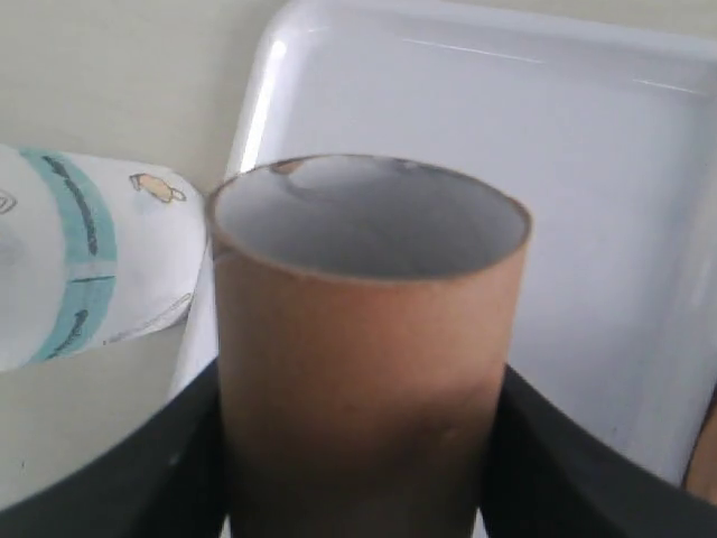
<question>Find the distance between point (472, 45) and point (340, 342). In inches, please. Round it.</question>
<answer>Somewhere around 7 in.</answer>
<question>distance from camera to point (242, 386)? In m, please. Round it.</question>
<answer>Roughly 0.08 m.</answer>
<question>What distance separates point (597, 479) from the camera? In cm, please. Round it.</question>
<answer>It's 7 cm away.</answer>
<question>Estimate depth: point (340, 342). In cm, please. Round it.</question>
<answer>I'd say 7 cm.</answer>
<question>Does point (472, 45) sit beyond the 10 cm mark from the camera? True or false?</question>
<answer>True</answer>
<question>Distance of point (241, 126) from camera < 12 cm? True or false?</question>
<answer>False</answer>
